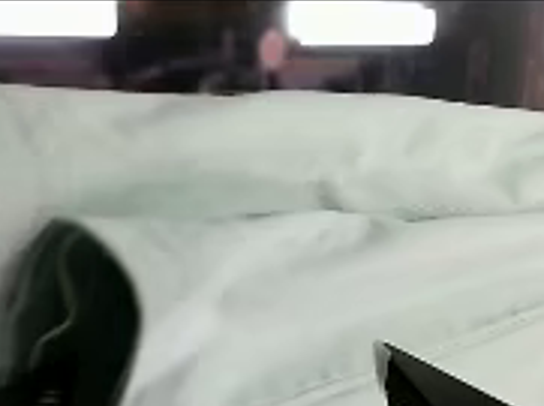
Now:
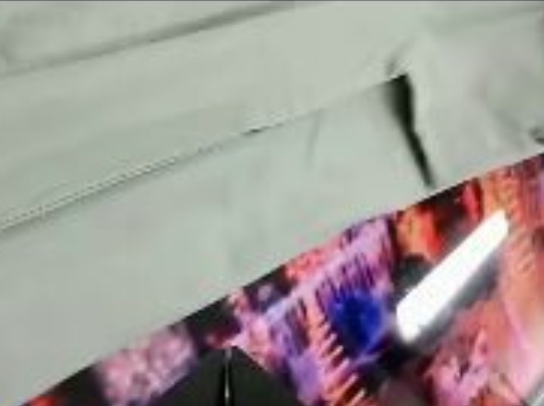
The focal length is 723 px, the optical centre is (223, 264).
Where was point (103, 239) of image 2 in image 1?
[482, 362]
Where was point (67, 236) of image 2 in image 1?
[466, 352]
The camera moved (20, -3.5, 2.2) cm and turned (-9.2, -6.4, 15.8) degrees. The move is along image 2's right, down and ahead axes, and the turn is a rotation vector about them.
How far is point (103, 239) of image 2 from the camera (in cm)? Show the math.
Match in image 1: (482, 362)
Lens distortion: small
With the camera's turn undone = (482, 362) rotated by (9.2, 6.4, -15.8) degrees = (578, 159)
Shift in x = 578 - 103 = 475 px
Pixels from centre = 578 - 223 = 355 px
Depth = (focal length * move right - pixels from centre * move ahead) / shift = (723 * 20 - 355 * 2.2) / 475 = (14460 - 781) / 475 = 13679 / 475 = 28.8 cm
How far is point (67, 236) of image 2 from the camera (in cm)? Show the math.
Match in image 1: (466, 352)
Lens distortion: small
With the camera's turn undone = (466, 352) rotated by (9.2, 6.4, -15.8) degrees = (559, 154)
Shift in x = 559 - 67 = 492 px
Pixels from centre = 559 - 223 = 336 px
Depth = (focal length * move right - pixels from centre * move ahead) / shift = (723 * 20 - 336 * 2.2) / 492 = (14460 - 739.2) / 492 = 13720.8 / 492 = 27.9 cm
